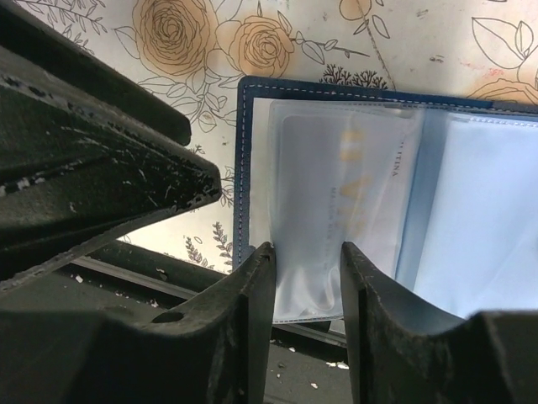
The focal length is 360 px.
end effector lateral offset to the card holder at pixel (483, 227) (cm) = right: 7.0
